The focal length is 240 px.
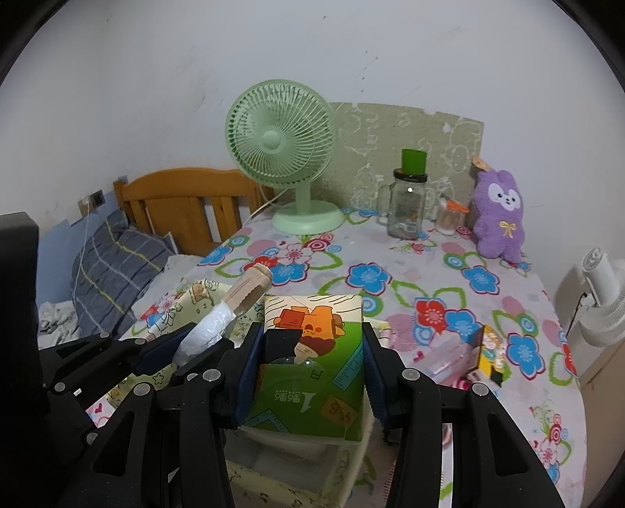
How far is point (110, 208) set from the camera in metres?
0.927

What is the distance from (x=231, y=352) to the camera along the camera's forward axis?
9.3 cm

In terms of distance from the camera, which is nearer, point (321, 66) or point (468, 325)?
point (468, 325)

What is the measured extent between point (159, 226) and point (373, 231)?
0.934 m

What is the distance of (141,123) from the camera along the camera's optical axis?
2.238ft

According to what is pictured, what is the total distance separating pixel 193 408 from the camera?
0.059 m

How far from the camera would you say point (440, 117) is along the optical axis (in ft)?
1.377

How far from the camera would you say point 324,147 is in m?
0.382

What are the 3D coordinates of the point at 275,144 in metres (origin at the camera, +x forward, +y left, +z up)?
(0.371, 0.059, 0.211)

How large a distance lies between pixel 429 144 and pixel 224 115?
57.9 cm

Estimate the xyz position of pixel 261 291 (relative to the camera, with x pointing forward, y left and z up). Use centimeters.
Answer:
(15.8, 3.2, -1.6)

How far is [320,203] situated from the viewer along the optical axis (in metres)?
0.608

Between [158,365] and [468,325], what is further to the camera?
[468,325]

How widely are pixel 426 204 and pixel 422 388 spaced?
0.589 meters

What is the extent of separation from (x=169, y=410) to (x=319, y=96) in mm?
428

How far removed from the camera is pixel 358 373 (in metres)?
0.091

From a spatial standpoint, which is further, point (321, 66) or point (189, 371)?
point (321, 66)
